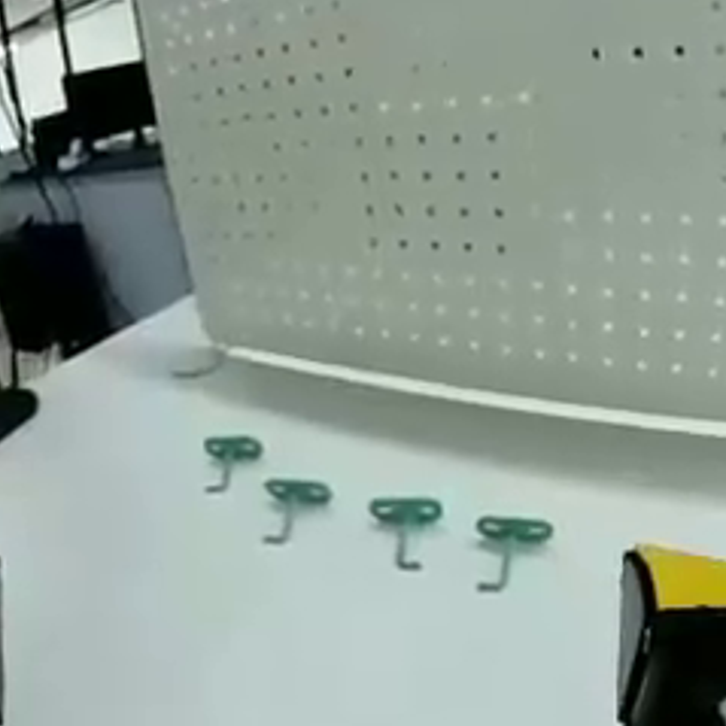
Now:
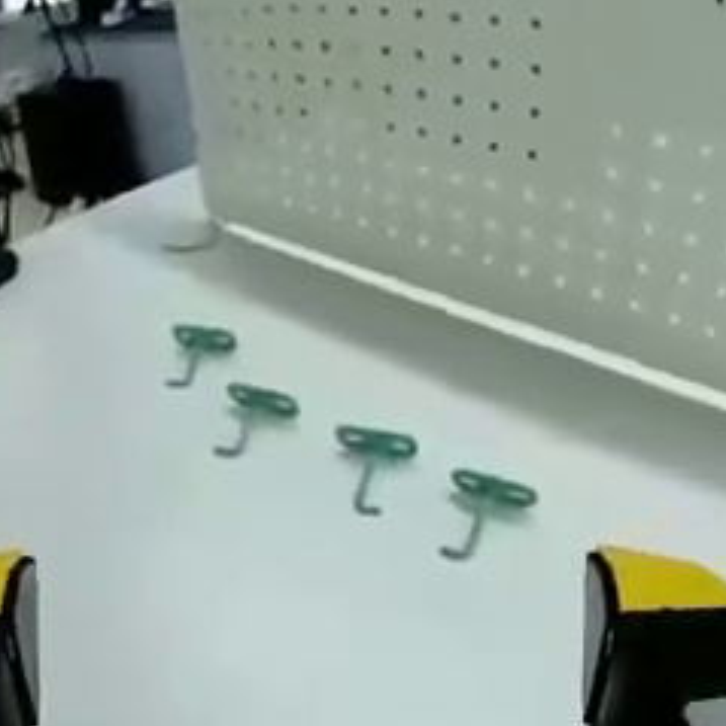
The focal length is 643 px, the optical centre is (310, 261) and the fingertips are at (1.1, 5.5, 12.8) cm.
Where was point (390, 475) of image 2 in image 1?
[422, 536]
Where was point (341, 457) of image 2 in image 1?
[376, 528]
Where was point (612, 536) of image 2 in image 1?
[643, 538]
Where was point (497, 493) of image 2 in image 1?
[518, 532]
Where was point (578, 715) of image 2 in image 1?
[614, 714]
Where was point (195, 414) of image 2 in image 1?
[236, 513]
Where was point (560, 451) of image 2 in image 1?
[565, 493]
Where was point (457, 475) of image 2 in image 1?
[481, 523]
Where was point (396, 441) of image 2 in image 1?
[423, 507]
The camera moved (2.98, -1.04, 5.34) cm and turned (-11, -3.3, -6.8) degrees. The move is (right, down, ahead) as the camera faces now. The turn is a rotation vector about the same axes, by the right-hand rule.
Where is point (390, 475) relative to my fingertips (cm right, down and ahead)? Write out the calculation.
Same point in image 1: (422, 536)
Lens distortion: too large to triangulate
Depth ≈ 31.7 cm
Right of the camera ≈ 4.1 cm
Down from the camera ≈ 11.0 cm
From the fingertips = (right, down, depth) − fingertips = (4.1, 11.0, 31.7) − (1.1, 5.5, 12.8) = (3.0, 5.5, 18.9) cm
Would the fingertips close on that exact spot? no
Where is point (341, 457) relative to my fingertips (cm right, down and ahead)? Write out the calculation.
Same point in image 1: (376, 528)
Lens distortion: too large to triangulate
Depth ≈ 33.3 cm
Right of the camera ≈ 1.7 cm
Down from the camera ≈ 10.5 cm
From the fingertips = (right, down, depth) − fingertips = (1.7, 10.5, 33.3) − (1.1, 5.5, 12.8) = (0.6, 5.0, 20.5) cm
Would the fingertips close on that exact spot? no
